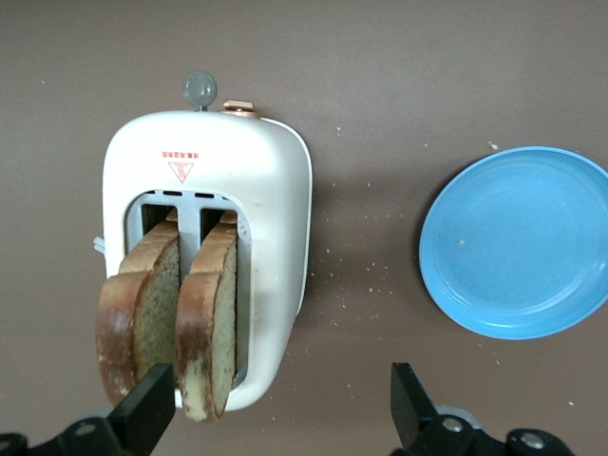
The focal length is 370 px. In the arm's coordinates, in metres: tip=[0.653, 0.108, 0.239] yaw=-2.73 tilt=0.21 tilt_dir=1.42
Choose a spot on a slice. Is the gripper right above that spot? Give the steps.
Slice: at (205, 325)
Spot straight below the gripper: (323, 229)
Offset right in the image ≈ -0.044 m
Offset up in the image ≈ 0.009 m, ignoring height (the point only appears below the landing spot because of the viewpoint)
Image right, in the arm's axes = (cos(yaw), sin(yaw)) = (cos(-2.73), sin(-2.73)) = (-0.916, -0.400)
Image up, in the arm's axes = (-sin(yaw), cos(yaw)) = (0.400, -0.916)
Move = offset right * image right + offset up * image up = -0.044 * (-0.916, -0.400) + 0.009 * (0.400, -0.916) = (0.044, 0.009) m
Goal = tip + move = (0.653, 0.108) + (0.044, 0.009) = (0.697, 0.117) m
Length of the move = sqrt(0.044^2 + 0.009^2) = 0.045 m
Lined up (within 0.02 m)? 0.045 >= 0.02, so no
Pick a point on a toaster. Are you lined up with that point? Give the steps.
Toaster: at (203, 163)
Spot straight below the gripper: (323, 229)
Offset right in the image ≈ -0.064 m
Offset up in the image ≈ 0.085 m
Image right, in the arm's axes = (cos(yaw), sin(yaw)) = (cos(-2.73), sin(-2.73)) = (-0.916, -0.400)
Image up, in the arm's axes = (-sin(yaw), cos(yaw)) = (0.400, -0.916)
Move = offset right * image right + offset up * image up = -0.064 * (-0.916, -0.400) + 0.085 * (0.400, -0.916) = (0.093, -0.052) m
Goal = tip + move = (0.653, 0.108) + (0.093, -0.052) = (0.746, 0.056) m
Length of the move = sqrt(0.093^2 + (-0.052)^2) = 0.107 m
Lined up (within 0.02 m)? 0.107 >= 0.02, so no
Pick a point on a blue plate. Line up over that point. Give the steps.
Blue plate: at (514, 239)
Spot straight below the gripper: (323, 229)
Offset right in the image ≈ 0.197 m
Offset up in the image ≈ -0.007 m
Image right, in the arm's axes = (cos(yaw), sin(yaw)) = (cos(-2.73), sin(-2.73)) = (-0.916, -0.400)
Image up, in the arm's axes = (-sin(yaw), cos(yaw)) = (0.400, -0.916)
Move = offset right * image right + offset up * image up = 0.197 * (-0.916, -0.400) + (-0.007) * (0.400, -0.916) = (-0.183, -0.072) m
Goal = tip + move = (0.653, 0.108) + (-0.183, -0.072) = (0.470, 0.036) m
Length of the move = sqrt((-0.183)^2 + (-0.072)^2) = 0.197 m
Lined up to begin with (within 0.02 m)? 0.197 >= 0.02, so no
